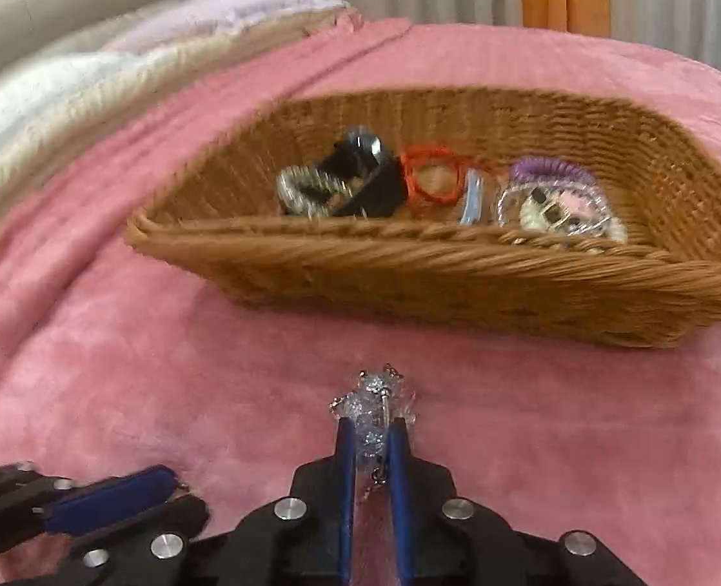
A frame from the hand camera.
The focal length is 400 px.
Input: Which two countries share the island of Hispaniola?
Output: Haiti and the Dominican Republic share the island of Hispaniola.
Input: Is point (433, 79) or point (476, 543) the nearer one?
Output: Point (476, 543)
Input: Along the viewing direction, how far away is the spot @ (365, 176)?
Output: 18.9 cm
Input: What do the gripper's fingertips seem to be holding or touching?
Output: A clear, sparkly bunched item with metallic bits
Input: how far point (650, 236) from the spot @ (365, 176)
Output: 15.7 cm
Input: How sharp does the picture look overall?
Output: Somewhat soft and slightly blurry
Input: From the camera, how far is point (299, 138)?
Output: 28.0 cm
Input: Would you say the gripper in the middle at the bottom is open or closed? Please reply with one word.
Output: Closed
